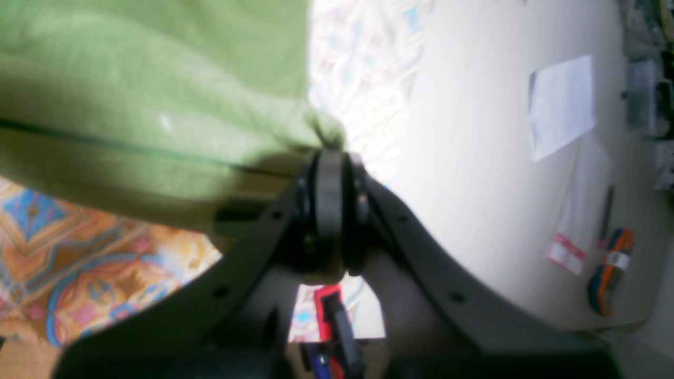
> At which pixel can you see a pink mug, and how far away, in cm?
I'd need a view that shows the pink mug, and this one doesn't.
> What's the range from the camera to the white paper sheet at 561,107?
50.4 centimeters
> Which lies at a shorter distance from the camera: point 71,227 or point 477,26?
Point 71,227
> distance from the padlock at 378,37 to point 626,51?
I can't tell, because I don't see any padlock.
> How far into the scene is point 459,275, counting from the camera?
6.3 centimeters
